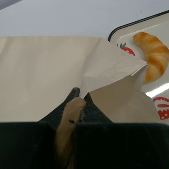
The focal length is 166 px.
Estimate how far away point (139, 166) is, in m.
0.029
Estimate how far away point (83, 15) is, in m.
0.432
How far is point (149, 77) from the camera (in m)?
0.336
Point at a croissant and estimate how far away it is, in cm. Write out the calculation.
Position in the image: (156, 54)
Opposite edges: (148, 33), (158, 78)
Span in the image = √((158 − 148)² + (78 − 33)²) = 46 px
Physical span ≈ 10.0 cm
Distance from the camera = focal length × physical span / span in the image = 166 × 10.0 / 46 = 36.1 cm
